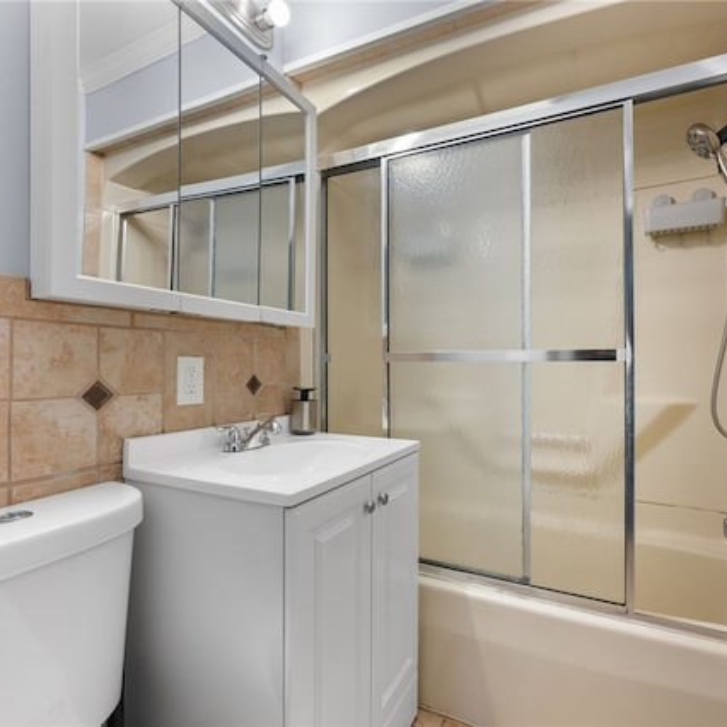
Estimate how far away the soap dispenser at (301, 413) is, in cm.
156.1
